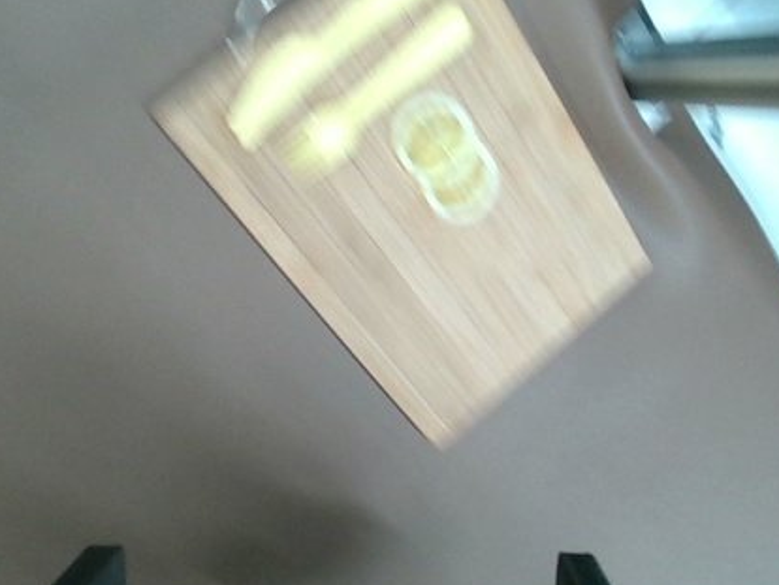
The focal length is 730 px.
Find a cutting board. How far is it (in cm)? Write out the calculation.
Position in the image: (401, 177)
Edge pixels: (292, 2), (574, 335)
Size in pixels = sqrt((574 - 292)^2 + (335 - 2)^2) = 436 px
Actual size: about 34.0 cm
Distance = focal length * actual size / size in pixels = 730 * 34.0 / 436 = 56.9 cm
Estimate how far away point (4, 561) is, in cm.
52.2
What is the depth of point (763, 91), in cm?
44.0
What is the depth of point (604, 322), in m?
0.628
